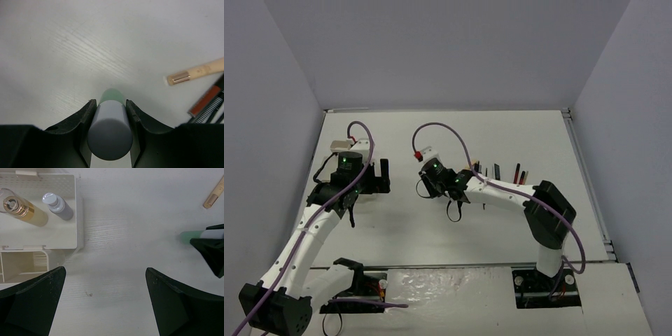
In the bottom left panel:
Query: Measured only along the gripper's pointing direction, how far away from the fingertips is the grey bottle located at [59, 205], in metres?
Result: 0.119 metres.
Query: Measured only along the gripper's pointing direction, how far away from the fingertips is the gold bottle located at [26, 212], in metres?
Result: 0.107 metres.
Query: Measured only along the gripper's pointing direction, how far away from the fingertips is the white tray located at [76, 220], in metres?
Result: 0.094 metres.
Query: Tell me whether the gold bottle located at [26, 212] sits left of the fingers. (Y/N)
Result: Y.
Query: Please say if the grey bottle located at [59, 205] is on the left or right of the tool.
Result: Left.
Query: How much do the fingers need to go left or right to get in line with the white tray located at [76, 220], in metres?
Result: 0.048 metres left.
